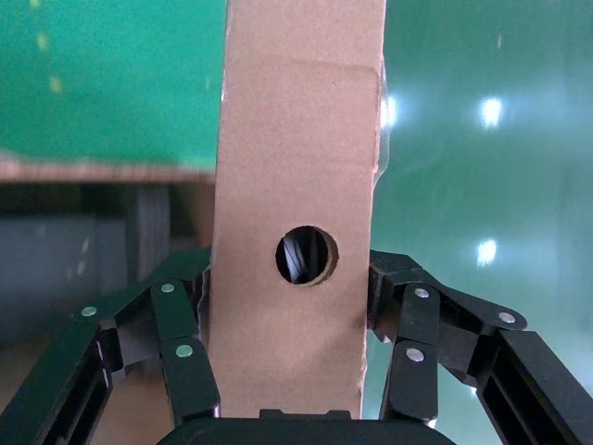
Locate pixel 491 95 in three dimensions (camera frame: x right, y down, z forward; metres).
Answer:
(0.352, -0.230, 0.767)

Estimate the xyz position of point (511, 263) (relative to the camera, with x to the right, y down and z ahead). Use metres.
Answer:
(0.419, 0.081, 0.827)

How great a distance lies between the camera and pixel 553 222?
83.7 centimetres

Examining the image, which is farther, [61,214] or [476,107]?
[476,107]

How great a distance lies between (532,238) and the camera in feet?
2.725

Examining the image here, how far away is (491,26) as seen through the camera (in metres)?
0.742

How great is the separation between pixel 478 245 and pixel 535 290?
6.42 inches

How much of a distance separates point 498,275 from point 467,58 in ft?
1.355

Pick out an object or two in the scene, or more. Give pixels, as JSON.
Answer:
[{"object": "cardboard box", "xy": [293, 167]}]

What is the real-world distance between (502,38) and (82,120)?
71.4 centimetres

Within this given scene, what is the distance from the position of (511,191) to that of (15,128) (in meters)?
0.828

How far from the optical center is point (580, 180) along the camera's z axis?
837mm

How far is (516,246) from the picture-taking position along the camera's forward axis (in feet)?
2.704

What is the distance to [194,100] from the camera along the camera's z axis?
561 mm

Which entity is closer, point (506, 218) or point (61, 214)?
point (61, 214)

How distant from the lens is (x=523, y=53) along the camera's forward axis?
763 millimetres

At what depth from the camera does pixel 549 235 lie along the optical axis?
0.838 meters
